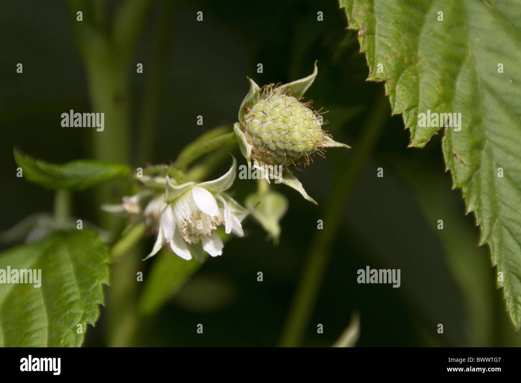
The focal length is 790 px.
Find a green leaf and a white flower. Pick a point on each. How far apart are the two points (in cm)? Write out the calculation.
Green leaf: at (69, 172), depth ≈ 13.2 cm
White flower: at (198, 216), depth ≈ 12.6 cm
Gap across the image ≈ 2.3 cm
Depth gap = 13.2 − 12.6 = 0.6 cm
Straight-line distance = √(gap across the image² + depth gap²) = √(2.3² + 0.6²) = 2.4 cm
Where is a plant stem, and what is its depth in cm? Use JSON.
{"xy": [332, 226], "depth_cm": 16.1}
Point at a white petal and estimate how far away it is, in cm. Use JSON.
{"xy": [168, 223], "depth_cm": 12.4}
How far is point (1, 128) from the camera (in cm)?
20.2
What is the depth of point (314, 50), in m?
0.15
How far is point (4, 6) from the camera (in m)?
0.21
